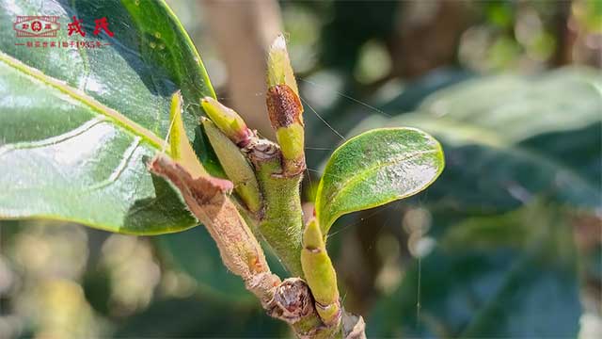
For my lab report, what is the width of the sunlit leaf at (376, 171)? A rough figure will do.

1 cm

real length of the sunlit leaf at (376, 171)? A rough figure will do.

2 cm

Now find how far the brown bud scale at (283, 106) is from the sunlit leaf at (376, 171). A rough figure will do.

2 cm

